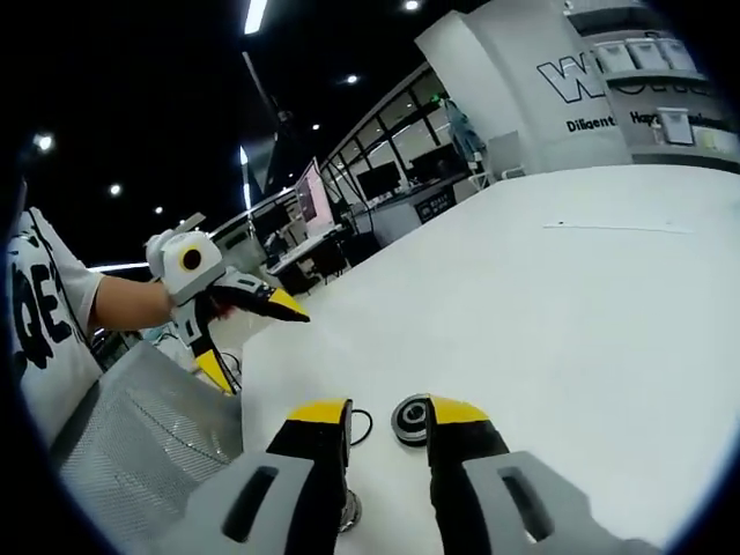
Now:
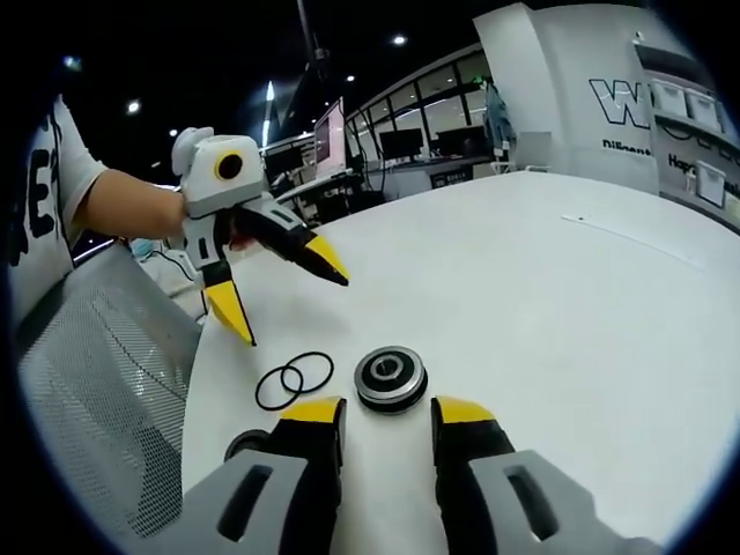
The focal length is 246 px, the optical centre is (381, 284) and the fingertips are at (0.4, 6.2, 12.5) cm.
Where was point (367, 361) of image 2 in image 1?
[399, 410]
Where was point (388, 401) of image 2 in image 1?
[421, 437]
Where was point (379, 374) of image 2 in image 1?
[410, 418]
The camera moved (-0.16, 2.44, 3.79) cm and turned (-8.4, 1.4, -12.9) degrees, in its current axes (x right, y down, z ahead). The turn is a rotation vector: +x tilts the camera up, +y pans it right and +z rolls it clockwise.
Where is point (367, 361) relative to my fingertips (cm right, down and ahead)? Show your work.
Match in image 1: (399, 410)
Lens distortion: small
With the camera's turn undone = (399, 410) rotated by (8.4, -1.4, 12.9) degrees = (369, 368)
Shift in y = 368 − 361 = 7 px, too small to triangulate
Depth by eye ≈ 14.9 cm
Right of the camera = (x − centre x) × depth / focal length = (367 − 381) × 14.9 / 246 = -0.8 cm
Down from the camera = (y − centre y) × depth / focal length = (361 − 284) × 14.9 / 246 = 4.7 cm
Offset = (right, down, depth) − fingertips = (-0.8, 4.7, 14.9) − (0.4, 6.2, 12.5) = (-1.2, -1.5, 2.4) cm
Is that point where the fingertips would close? no
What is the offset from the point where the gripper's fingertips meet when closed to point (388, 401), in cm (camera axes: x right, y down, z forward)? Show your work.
Match in image 1: (421, 437)
Lens distortion: too large to triangulate
Depth by eye ≈ 12.3 cm
Right of the camera ≈ 0.4 cm
Down from the camera ≈ 6.4 cm
Offset = (right, down, depth) − fingertips = (0.4, 6.4, 12.3) − (0.4, 6.2, 12.5) = (0.0, 0.2, -0.2) cm
Is that point where the fingertips would close? yes
